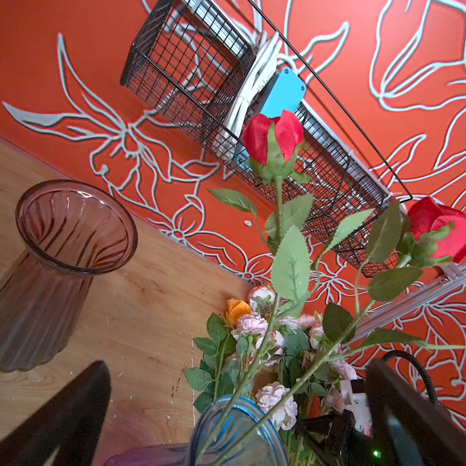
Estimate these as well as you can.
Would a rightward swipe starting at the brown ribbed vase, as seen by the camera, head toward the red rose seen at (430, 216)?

yes

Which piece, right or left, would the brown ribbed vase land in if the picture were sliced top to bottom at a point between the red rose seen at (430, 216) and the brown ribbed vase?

left

